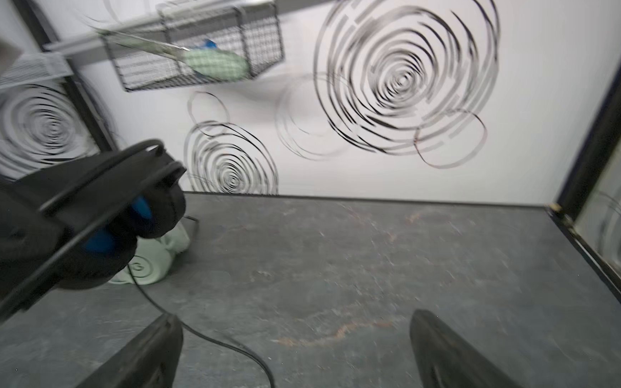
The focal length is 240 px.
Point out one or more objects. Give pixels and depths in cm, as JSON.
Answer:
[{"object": "black headphones", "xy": [109, 211], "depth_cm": 15.9}]

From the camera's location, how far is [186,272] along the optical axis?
46.4 cm

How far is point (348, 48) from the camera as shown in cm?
46.2

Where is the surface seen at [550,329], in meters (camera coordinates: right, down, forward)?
(0.297, 0.156, 0.323)

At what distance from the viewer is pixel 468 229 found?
468mm

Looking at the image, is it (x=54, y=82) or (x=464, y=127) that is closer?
(x=464, y=127)

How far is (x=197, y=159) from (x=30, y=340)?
1.599 feet

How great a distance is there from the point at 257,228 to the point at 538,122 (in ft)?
1.87

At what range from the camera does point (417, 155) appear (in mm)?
534

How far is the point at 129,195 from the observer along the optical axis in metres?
0.18

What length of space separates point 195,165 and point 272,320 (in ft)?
1.78

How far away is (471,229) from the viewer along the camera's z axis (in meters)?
0.47

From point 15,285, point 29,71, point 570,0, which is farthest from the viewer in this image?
point 29,71

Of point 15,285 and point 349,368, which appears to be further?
point 349,368

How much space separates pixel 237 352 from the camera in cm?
33.6

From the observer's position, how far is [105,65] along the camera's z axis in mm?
623

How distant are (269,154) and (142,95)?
405mm

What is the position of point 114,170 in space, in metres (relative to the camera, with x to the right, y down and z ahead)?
(-0.159, -0.018, 0.182)
